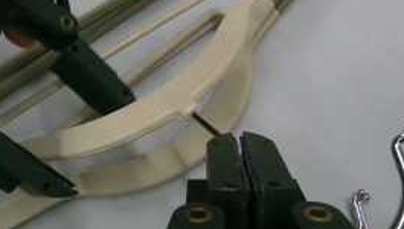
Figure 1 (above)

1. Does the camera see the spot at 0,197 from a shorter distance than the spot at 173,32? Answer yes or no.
yes
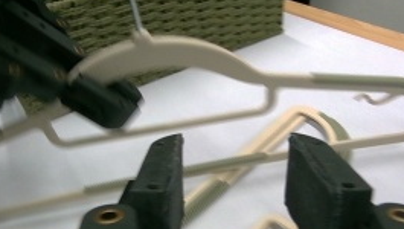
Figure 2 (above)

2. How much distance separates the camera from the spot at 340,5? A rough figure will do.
157 cm
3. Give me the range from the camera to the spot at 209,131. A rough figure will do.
33 cm
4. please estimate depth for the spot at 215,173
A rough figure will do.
28 cm
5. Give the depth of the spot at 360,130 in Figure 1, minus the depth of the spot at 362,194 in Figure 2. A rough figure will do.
10 cm
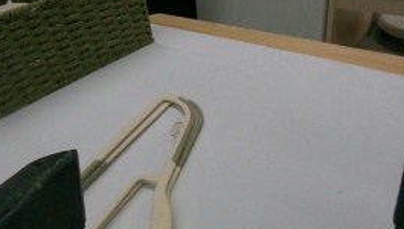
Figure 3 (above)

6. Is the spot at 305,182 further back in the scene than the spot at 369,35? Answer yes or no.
no
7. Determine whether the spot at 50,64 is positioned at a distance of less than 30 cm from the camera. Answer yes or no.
no
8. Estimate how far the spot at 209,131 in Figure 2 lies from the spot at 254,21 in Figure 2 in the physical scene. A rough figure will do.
22 cm
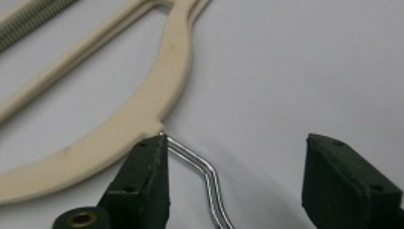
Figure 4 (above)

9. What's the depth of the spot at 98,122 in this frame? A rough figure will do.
15 cm
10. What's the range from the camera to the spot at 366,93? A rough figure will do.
14 cm
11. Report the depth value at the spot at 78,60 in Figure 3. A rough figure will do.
51 cm
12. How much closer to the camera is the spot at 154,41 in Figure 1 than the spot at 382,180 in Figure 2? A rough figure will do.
4 cm
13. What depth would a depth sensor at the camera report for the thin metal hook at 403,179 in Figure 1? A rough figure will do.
16 cm
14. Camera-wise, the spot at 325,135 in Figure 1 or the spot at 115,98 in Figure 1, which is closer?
the spot at 115,98 in Figure 1
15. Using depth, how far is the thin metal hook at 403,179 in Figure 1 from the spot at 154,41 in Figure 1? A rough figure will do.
16 cm
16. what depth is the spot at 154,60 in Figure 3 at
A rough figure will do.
54 cm
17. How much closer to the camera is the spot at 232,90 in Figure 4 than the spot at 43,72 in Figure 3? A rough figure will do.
32 cm
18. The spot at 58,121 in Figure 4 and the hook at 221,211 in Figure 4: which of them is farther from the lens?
the spot at 58,121 in Figure 4
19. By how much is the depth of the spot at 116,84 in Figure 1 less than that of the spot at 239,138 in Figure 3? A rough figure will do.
20 cm
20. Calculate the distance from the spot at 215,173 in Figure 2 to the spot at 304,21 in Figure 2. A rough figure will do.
36 cm
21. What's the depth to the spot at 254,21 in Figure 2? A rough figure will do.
48 cm
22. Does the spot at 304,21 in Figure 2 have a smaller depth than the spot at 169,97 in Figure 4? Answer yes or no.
no
